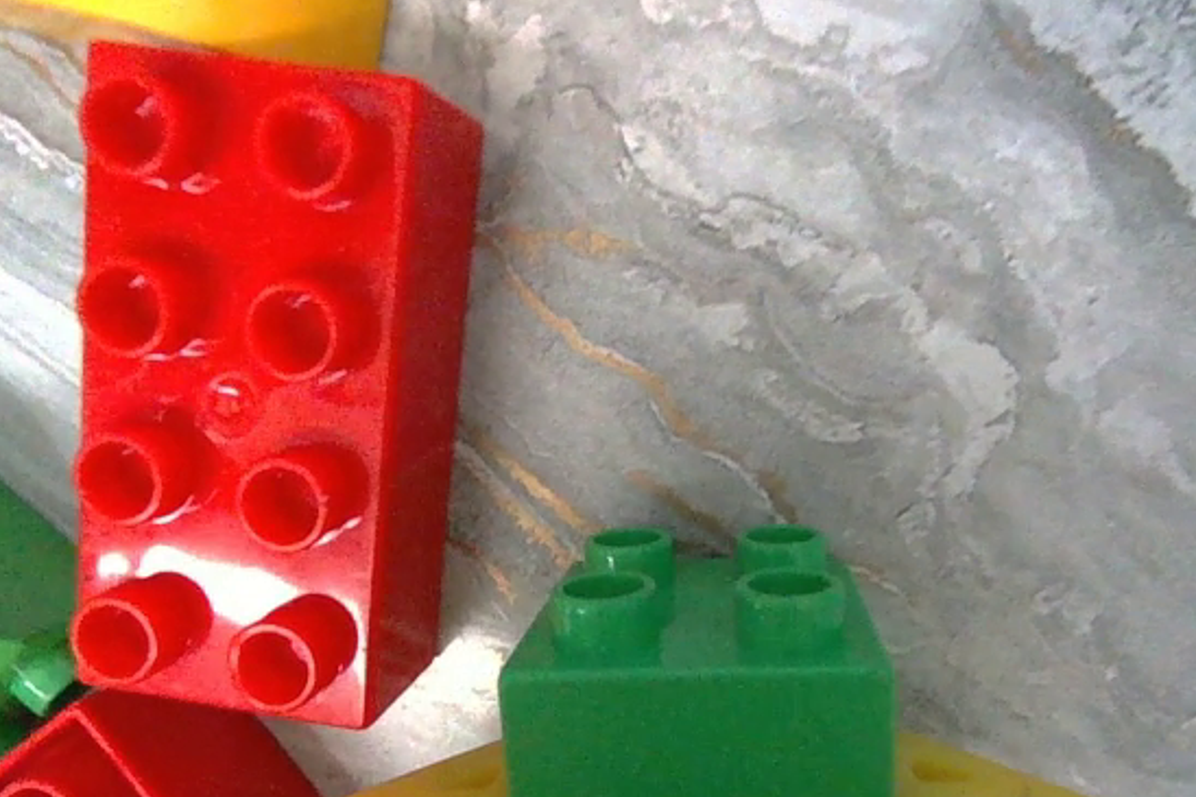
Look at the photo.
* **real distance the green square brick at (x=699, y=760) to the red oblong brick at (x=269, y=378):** 0.053 m
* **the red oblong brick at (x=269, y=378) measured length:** 0.062 m
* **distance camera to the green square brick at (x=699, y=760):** 0.066 m
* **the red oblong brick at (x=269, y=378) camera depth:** 0.081 m
